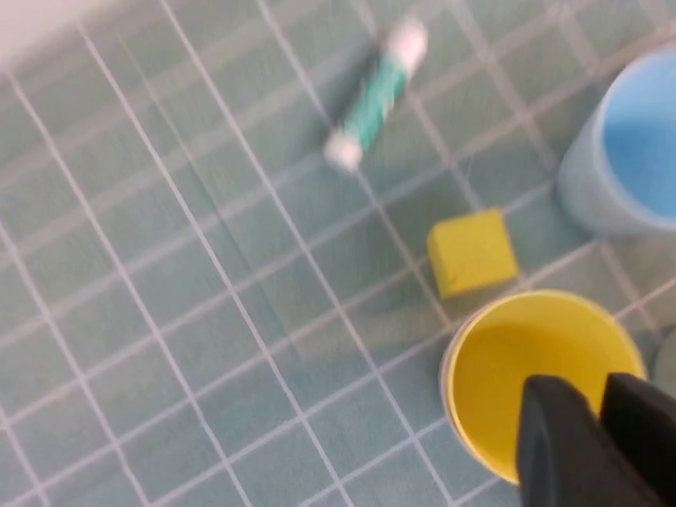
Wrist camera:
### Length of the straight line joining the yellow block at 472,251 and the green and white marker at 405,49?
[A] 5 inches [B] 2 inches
A

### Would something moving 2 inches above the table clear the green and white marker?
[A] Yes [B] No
A

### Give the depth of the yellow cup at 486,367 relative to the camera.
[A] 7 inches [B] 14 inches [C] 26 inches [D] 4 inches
B

